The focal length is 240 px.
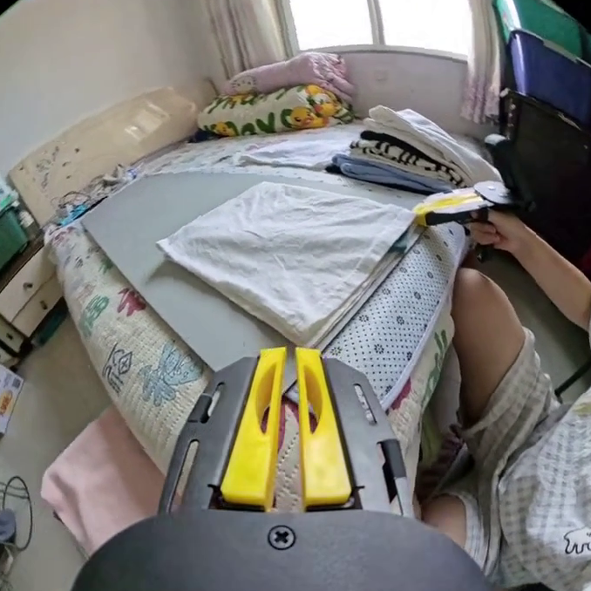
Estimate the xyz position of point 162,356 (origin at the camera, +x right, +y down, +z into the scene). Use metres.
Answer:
(-0.189, 0.079, 0.307)

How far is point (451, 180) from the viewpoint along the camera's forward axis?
52.6 centimetres

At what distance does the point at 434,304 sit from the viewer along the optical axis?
328 mm

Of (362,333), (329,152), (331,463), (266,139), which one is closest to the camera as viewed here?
(331,463)

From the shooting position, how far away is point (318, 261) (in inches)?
14.09

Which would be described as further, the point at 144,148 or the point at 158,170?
the point at 144,148

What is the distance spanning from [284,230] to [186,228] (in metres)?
0.232

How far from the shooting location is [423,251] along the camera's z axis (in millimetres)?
384

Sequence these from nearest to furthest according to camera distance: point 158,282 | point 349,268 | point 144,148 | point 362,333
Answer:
point 362,333 < point 349,268 < point 158,282 < point 144,148

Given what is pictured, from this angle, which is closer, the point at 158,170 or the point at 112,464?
the point at 112,464

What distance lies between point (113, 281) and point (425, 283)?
659 mm

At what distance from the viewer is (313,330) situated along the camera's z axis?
0.282m

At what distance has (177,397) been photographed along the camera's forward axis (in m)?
0.258

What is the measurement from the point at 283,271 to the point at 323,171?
52.9 centimetres

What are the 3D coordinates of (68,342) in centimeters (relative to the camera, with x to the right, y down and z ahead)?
(-147.3, 21.9, 114.3)

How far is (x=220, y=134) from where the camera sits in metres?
1.758

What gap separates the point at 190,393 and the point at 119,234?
2.253 feet

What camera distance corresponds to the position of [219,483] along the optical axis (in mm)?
53

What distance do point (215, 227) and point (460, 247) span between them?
494 mm

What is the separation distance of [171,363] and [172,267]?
0.732ft

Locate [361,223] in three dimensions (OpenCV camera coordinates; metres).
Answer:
(0.111, -0.125, 0.407)

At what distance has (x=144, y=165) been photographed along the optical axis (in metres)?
1.725
